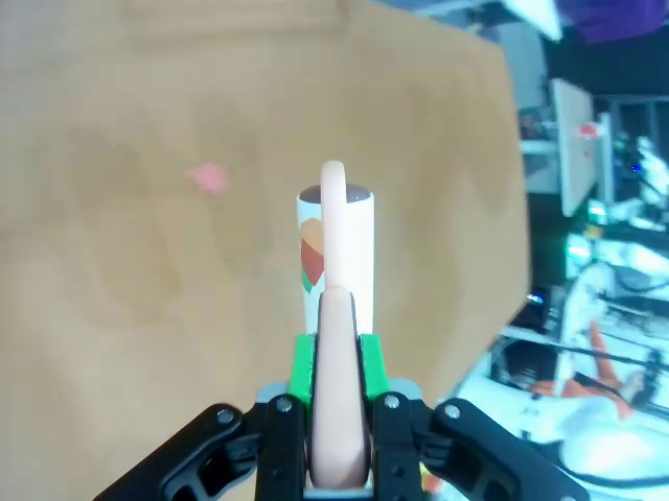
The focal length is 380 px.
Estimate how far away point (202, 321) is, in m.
0.29
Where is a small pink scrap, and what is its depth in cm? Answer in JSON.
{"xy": [210, 181], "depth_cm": 28.5}
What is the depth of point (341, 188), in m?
0.17
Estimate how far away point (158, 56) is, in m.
0.24
